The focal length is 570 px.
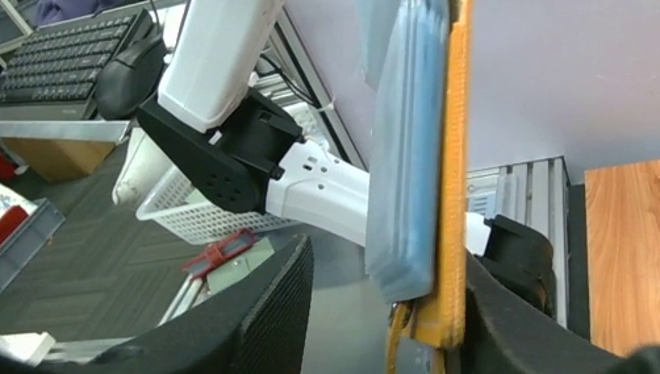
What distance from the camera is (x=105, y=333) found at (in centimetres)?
244.6

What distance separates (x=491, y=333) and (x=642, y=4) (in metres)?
0.652

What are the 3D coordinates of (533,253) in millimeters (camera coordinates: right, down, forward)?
(177, 58, 476)

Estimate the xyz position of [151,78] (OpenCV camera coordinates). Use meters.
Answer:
(-0.168, -0.104, 0.562)

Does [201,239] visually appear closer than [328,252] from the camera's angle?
No

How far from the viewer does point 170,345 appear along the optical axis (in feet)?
0.264

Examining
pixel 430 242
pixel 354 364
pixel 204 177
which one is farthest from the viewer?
pixel 354 364

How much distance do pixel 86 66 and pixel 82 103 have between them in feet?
0.208

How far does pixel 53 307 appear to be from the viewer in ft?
9.287

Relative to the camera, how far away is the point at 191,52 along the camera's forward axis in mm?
433

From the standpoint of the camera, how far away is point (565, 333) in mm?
79

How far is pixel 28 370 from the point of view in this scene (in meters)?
0.043

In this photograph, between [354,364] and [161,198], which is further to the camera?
[161,198]

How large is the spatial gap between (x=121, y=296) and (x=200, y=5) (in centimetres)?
245.3

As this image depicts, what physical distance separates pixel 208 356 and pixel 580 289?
59.5 centimetres

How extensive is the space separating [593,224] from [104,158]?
402.2 centimetres

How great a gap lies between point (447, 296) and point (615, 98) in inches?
27.10

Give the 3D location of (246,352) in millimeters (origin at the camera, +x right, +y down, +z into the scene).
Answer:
(-12, 24, 84)

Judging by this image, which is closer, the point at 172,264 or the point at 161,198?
the point at 161,198

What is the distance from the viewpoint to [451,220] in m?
0.095

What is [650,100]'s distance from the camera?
26.11 inches

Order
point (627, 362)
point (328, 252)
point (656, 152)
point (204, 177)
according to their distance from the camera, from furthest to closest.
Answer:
point (328, 252) → point (656, 152) → point (204, 177) → point (627, 362)

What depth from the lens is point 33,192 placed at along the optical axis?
4244mm
